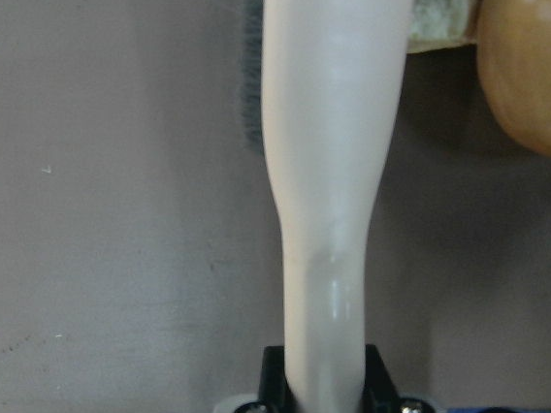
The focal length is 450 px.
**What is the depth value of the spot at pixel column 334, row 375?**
That's 12.4 centimetres.

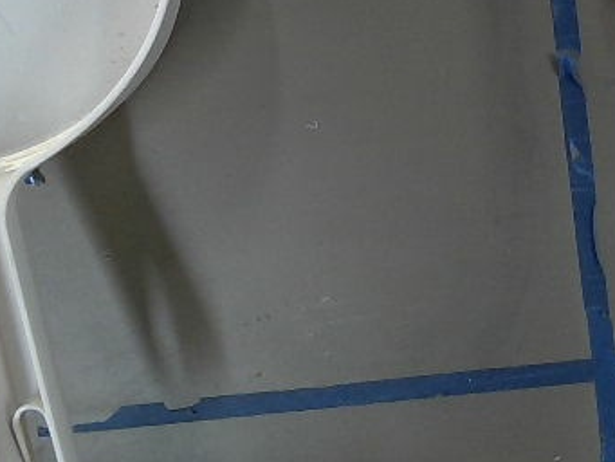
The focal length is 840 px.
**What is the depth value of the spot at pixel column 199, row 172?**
That's 36.3 centimetres.

